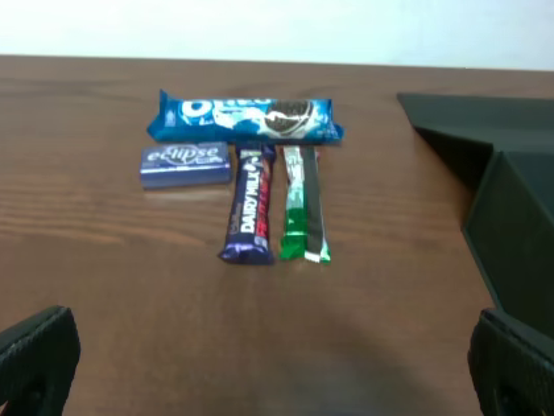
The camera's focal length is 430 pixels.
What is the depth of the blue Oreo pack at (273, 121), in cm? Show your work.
Actual size ≈ 17.5 cm
Endpoints: (158, 116), (337, 124)
Size in the image = √((337 - 158)² + (124 - 116)²) = 179 px
Depth = focal length · actual size / size in the image = 430 · 17.5 / 179 = 42.0 cm
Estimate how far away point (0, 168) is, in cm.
40.1
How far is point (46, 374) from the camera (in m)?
0.08
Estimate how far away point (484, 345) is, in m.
0.09
